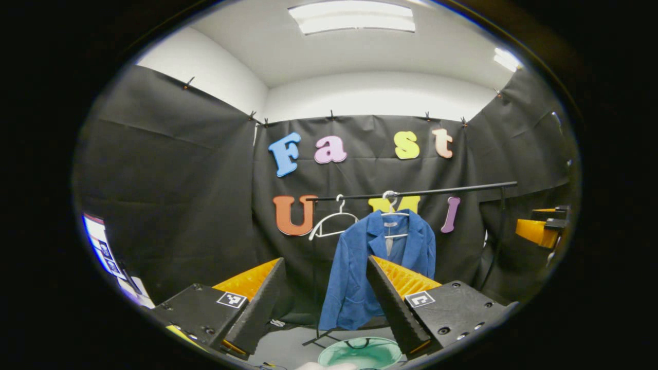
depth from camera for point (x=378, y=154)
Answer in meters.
It's about 1.042 meters away.

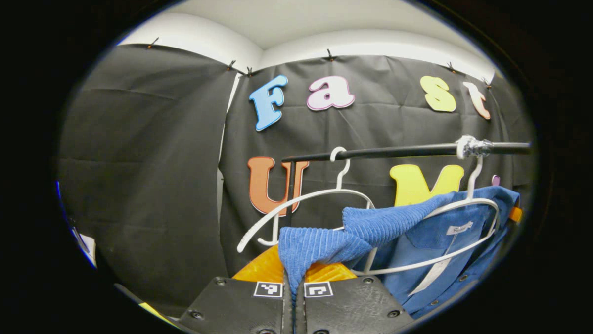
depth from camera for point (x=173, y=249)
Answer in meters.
It's about 0.460 meters away.

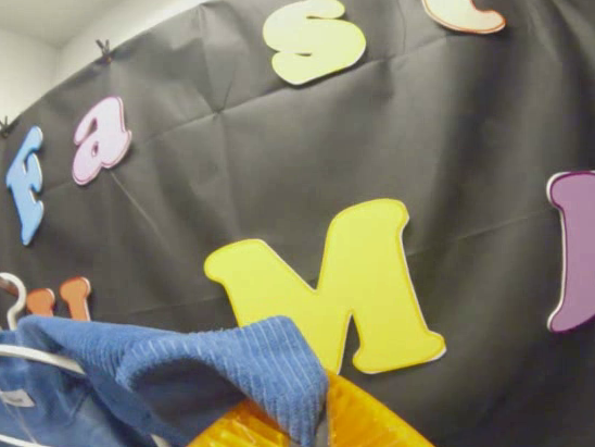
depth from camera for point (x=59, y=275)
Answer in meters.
It's about 0.717 meters away.

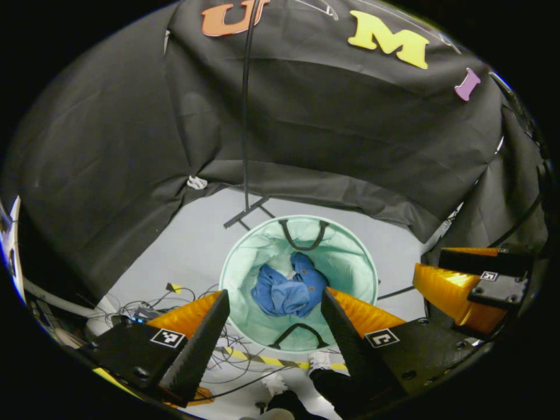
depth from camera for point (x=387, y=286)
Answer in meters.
It's about 0.782 meters away.

